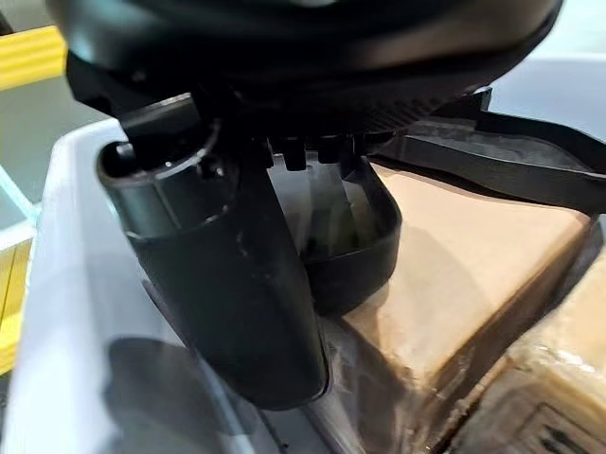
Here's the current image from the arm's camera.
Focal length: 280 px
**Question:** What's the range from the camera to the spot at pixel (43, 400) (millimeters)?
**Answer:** 82 millimeters

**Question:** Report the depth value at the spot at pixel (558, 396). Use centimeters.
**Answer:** 8.7 centimeters

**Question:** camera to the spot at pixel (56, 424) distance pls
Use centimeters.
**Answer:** 7.7 centimeters

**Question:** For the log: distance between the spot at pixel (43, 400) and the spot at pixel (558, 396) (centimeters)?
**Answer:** 15.6 centimeters

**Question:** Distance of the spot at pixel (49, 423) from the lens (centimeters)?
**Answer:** 7.7 centimeters

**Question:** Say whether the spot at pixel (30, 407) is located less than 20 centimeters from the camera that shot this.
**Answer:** yes

